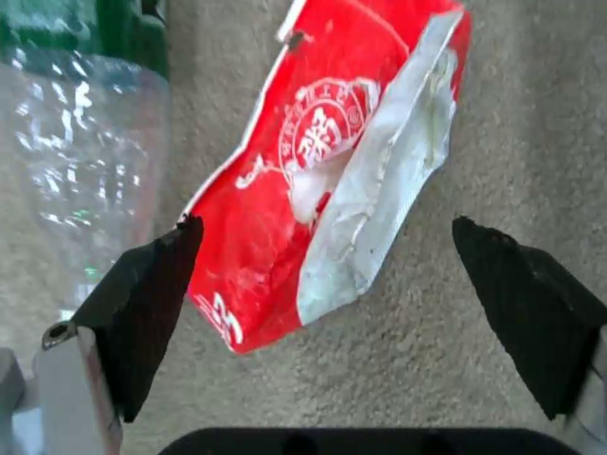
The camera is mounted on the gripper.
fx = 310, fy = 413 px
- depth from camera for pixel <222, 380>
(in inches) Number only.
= 6.7
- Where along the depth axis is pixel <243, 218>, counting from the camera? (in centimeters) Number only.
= 13.6
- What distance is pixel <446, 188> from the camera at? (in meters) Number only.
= 0.172
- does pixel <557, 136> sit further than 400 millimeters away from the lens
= No.
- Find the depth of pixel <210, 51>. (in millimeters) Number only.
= 164
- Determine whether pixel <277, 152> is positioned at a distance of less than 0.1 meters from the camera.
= No.
